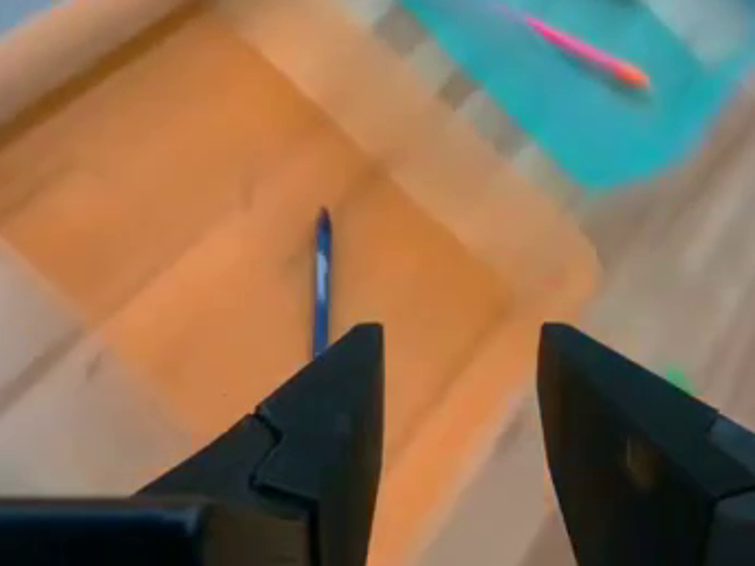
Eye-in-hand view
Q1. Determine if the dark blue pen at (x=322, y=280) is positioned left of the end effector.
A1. Yes

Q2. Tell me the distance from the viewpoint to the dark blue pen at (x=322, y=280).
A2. 364 mm

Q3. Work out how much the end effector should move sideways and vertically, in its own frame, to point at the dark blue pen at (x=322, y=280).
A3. Left 54 mm, down 90 mm

